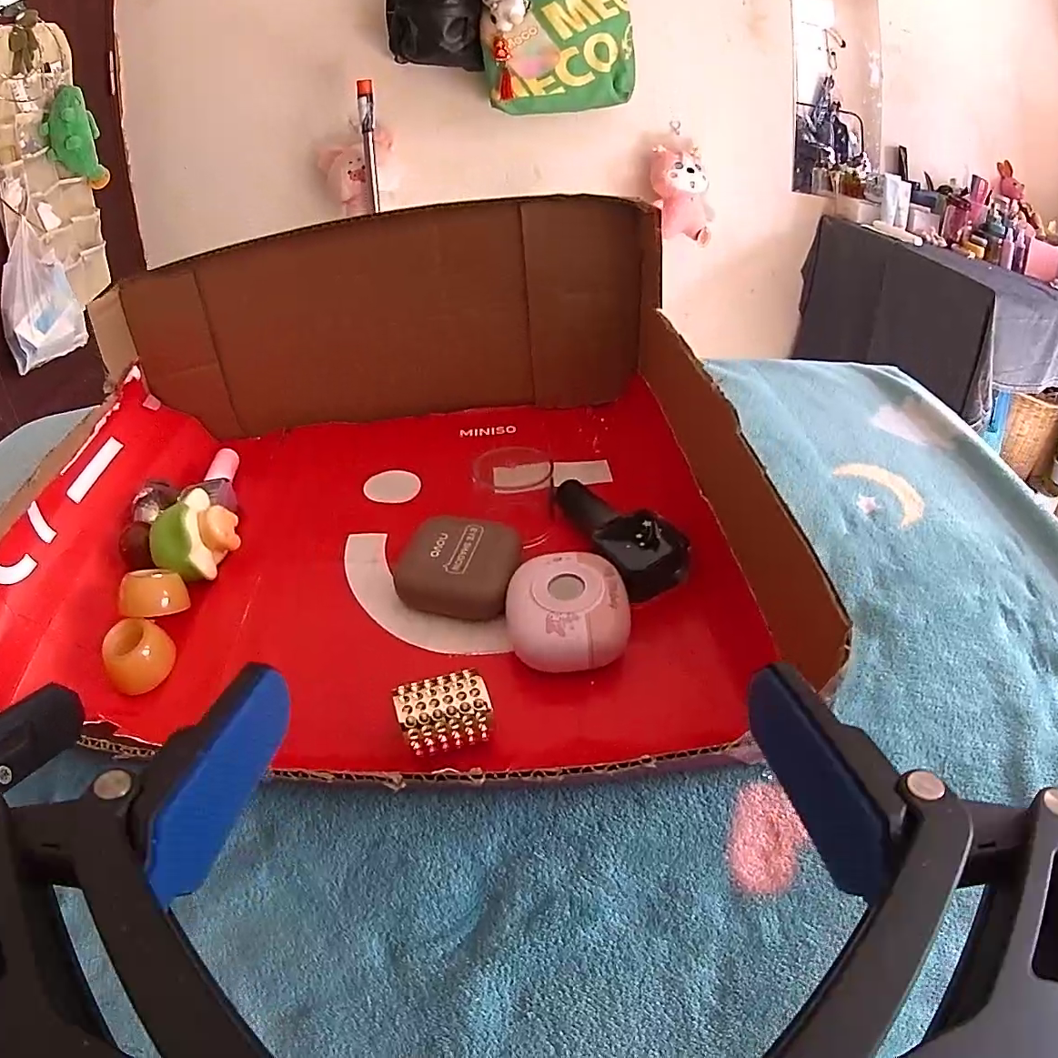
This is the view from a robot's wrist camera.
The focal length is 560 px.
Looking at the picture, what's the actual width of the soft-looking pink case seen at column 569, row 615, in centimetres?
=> About 4.5 centimetres across.
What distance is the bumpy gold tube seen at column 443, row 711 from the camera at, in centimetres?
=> Depth: 16.6 centimetres.
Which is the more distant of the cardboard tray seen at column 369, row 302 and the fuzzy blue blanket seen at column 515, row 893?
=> The cardboard tray sits farther back.
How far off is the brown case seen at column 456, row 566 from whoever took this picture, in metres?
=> I'd estimate 0.225 metres.
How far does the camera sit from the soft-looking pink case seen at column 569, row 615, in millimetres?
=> Depth: 192 millimetres.
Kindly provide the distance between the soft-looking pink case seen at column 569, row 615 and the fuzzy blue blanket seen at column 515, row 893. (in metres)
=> Estimated: 0.097 metres.
